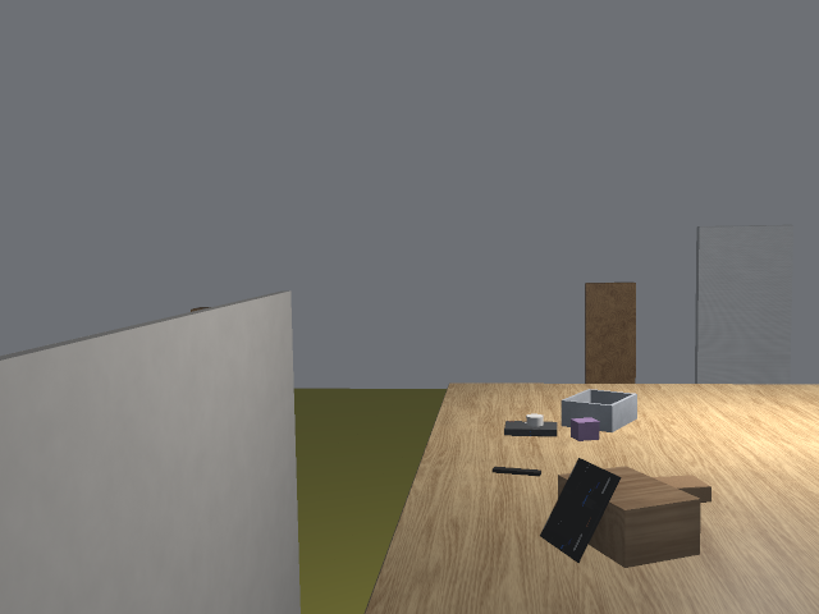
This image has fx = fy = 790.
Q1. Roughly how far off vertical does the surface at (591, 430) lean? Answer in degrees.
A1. 0

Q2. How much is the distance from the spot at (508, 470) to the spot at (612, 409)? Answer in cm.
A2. 28.7

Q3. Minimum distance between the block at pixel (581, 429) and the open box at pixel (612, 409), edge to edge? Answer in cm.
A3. 3.2

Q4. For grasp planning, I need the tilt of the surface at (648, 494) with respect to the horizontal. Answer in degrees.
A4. 0

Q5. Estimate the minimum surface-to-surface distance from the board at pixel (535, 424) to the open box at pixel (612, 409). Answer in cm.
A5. 2.0

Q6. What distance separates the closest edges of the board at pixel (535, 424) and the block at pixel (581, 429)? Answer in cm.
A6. 2.0

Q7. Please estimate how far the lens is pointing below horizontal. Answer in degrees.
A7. 5

